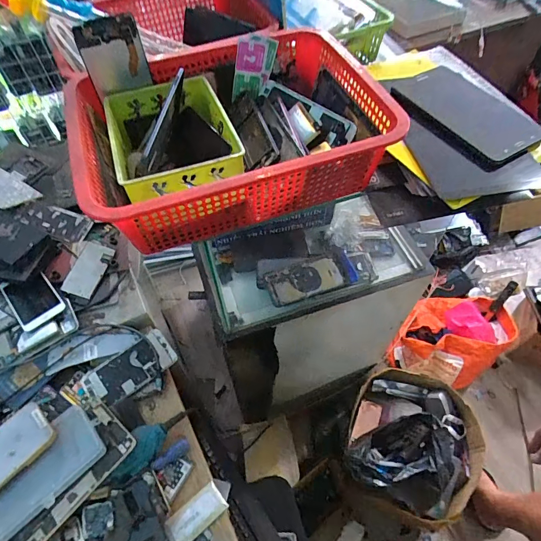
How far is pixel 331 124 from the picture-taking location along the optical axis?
46.2 centimetres

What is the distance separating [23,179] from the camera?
2.799 ft

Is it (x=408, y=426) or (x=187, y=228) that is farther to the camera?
(x=408, y=426)

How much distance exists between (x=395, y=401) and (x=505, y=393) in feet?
1.492

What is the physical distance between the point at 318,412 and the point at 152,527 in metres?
0.778

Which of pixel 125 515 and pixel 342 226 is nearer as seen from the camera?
pixel 125 515

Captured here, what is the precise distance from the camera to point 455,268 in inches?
59.71

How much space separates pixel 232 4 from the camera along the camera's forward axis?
0.606m

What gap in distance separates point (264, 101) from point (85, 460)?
550mm

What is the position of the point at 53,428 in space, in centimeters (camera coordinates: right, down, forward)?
(-32.2, 23.4, 56.3)

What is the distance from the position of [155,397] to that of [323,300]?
343 mm

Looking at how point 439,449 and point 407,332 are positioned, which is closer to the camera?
point 439,449

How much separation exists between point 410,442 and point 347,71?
0.937 metres

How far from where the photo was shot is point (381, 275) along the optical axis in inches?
29.66

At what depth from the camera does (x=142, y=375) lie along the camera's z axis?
25.93 inches

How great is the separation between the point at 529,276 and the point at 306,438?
1177 millimetres

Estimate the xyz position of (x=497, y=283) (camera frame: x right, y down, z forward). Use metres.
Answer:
(0.921, 0.053, 1.540)

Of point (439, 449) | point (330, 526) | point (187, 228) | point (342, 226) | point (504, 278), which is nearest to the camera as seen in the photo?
point (187, 228)

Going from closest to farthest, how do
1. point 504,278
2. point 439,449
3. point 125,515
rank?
1. point 125,515
2. point 439,449
3. point 504,278

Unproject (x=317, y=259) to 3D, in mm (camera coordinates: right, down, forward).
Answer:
(92, -22, 742)

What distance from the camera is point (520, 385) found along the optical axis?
1.321 metres

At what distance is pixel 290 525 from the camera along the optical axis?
1098mm

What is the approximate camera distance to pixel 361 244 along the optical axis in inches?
30.91
